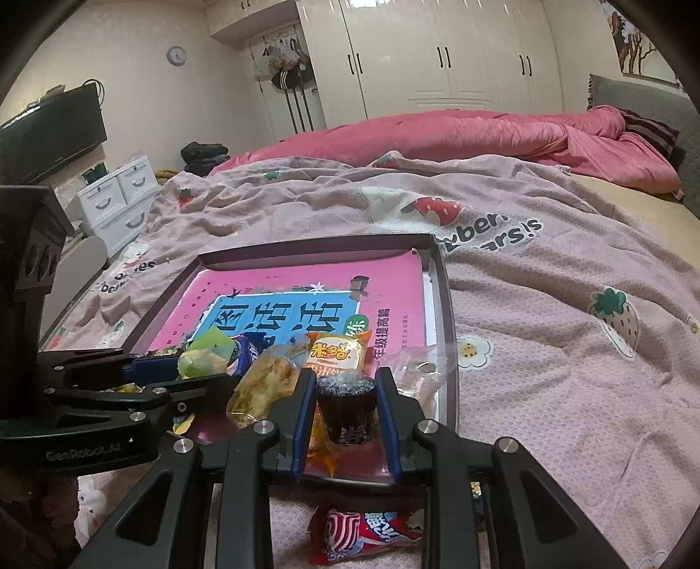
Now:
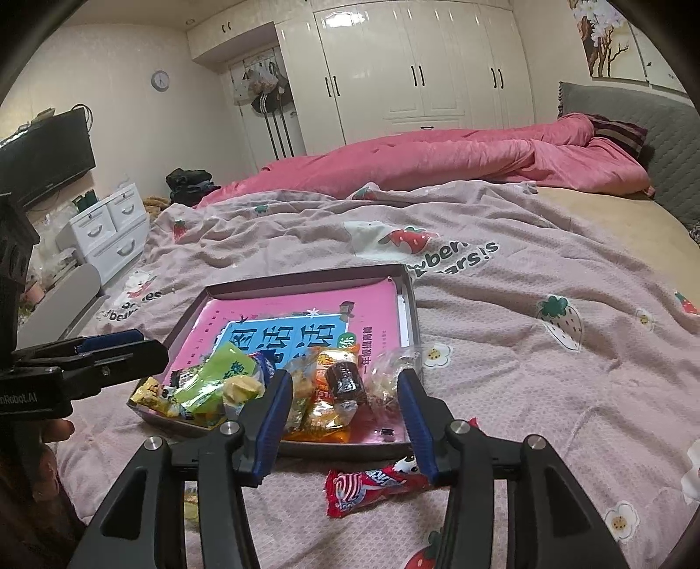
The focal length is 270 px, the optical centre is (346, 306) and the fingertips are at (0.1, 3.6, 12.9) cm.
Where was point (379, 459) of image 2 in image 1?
[380, 494]
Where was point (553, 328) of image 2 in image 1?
[608, 327]
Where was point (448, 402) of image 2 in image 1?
[487, 417]
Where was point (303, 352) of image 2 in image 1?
[298, 338]
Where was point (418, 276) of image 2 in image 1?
[448, 251]
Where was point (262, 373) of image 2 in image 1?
[241, 361]
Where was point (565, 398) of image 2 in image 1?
[625, 420]
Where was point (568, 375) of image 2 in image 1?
[626, 390]
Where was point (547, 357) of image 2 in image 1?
[602, 364]
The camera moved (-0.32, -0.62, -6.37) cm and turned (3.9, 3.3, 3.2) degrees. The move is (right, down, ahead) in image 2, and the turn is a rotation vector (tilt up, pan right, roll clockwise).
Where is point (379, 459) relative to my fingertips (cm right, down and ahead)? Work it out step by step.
Same point in image 1: (380, 494)
Lens distortion: too large to triangulate
Depth by eye ≈ 17.2 cm
Right of the camera ≈ 2.4 cm
Down from the camera ≈ 11.1 cm
Offset = (right, down, depth) − fingertips = (2.4, 11.1, 17.2) − (0.1, 3.6, 12.9) = (2.3, 7.5, 4.3) cm
Between the fingers? no
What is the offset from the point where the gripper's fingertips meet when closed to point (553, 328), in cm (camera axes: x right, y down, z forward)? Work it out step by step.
Same point in image 1: (608, 327)
Lens distortion: too large to triangulate
Depth by eye ≈ 21.4 cm
Right of the camera ≈ 21.1 cm
Down from the camera ≈ 2.2 cm
Offset = (right, down, depth) − fingertips = (21.1, 2.2, 21.4) − (0.1, 3.6, 12.9) = (21.0, -1.4, 8.5) cm
Between the fingers? no
